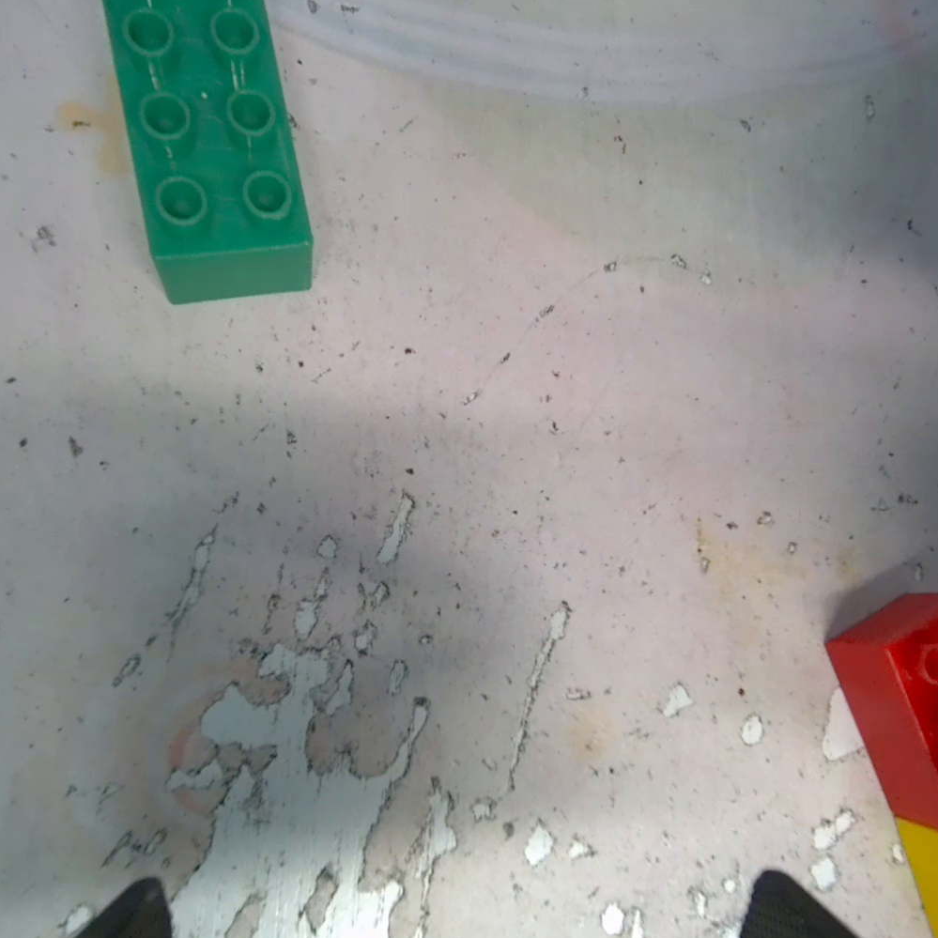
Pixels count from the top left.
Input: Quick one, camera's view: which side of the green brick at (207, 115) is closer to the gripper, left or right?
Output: right
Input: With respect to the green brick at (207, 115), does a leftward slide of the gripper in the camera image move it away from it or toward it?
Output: toward it
